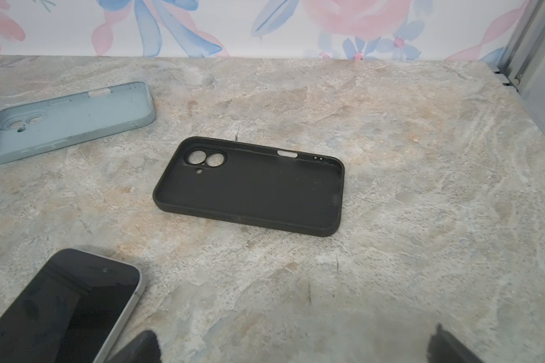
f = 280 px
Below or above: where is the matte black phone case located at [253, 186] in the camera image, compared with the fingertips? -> Above.
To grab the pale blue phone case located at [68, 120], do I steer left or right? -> Left.
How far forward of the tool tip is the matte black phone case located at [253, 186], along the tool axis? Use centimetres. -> Roughly 15.1 cm.
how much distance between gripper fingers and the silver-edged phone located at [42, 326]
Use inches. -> Roughly 6.5 in.
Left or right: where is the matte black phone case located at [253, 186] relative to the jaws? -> Left.
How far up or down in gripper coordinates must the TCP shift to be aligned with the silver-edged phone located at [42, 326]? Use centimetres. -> 5.6 cm down.
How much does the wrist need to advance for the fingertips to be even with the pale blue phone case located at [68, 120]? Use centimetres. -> Roughly 23.7 cm.
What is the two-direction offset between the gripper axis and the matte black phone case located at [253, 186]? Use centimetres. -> 3.2 cm to the left and 2.0 cm down.
